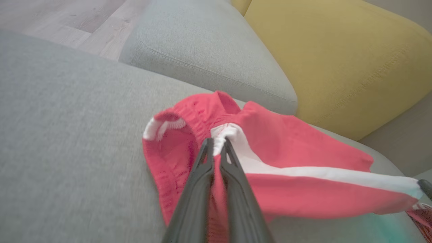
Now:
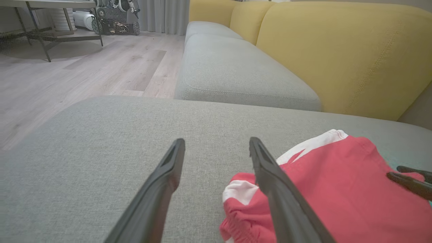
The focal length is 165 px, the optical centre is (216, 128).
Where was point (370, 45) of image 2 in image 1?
[370, 57]
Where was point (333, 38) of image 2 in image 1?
[331, 35]
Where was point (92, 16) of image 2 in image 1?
out of view
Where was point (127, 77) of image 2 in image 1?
[72, 9]
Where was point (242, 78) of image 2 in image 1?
[220, 53]
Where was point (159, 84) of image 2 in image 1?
[116, 29]
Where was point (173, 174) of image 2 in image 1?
on the gripper
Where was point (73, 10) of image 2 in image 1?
out of view
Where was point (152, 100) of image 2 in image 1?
[58, 51]
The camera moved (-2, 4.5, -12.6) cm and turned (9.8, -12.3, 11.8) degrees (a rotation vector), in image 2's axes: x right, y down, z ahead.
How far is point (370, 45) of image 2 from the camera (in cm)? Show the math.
Match in image 1: (370, 57)
Lens distortion: too large to triangulate
Depth by eye ≈ 50.3 cm
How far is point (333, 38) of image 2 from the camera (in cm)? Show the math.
Match in image 1: (331, 35)
Lens distortion: too large to triangulate
Depth by eye ≈ 64.3 cm
